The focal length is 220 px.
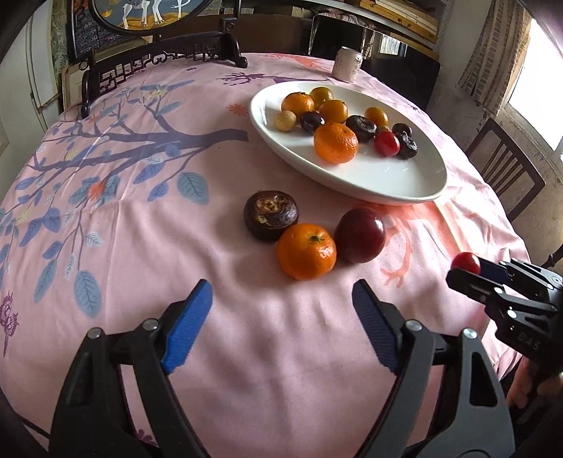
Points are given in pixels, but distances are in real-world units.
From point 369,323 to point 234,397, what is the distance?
0.086m

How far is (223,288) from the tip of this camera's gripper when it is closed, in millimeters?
37

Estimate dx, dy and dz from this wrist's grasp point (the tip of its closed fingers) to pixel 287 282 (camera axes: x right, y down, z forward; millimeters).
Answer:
(4, 4, 10)

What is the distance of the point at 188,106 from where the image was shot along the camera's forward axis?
25.4 centimetres

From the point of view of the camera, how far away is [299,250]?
4.95 inches

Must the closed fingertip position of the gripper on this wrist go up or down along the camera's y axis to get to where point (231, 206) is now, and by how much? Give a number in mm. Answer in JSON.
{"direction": "up", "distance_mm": 48}

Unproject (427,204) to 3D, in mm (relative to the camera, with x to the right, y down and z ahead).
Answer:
(169, -22, 209)

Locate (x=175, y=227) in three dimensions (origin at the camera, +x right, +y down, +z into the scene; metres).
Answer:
(-0.080, 0.003, 0.150)

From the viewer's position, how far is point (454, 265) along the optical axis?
5.13 inches

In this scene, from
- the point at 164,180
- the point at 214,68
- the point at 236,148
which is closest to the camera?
the point at 164,180

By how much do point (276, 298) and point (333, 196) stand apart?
4.16 inches

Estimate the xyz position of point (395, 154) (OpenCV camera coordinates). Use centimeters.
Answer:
(15.0, -9.0, 24.5)

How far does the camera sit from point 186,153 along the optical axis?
0.650 feet

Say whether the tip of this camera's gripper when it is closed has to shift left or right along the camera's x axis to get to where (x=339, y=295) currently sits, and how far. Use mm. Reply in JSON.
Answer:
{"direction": "right", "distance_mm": 40}

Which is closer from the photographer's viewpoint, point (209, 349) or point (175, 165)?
point (209, 349)

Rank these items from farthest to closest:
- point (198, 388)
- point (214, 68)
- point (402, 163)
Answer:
point (214, 68)
point (402, 163)
point (198, 388)

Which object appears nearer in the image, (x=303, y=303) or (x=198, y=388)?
(x=198, y=388)

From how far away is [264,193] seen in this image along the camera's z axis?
159 mm

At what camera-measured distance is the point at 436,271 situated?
0.528 ft

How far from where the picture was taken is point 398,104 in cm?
38.1

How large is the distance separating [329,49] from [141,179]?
2925 millimetres

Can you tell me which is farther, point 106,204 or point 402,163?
point 402,163

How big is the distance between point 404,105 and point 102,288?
1.935ft

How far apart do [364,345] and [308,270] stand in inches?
2.63

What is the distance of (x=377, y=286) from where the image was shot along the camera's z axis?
14.7 cm

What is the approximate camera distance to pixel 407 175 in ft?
0.738

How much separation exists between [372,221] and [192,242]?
126mm
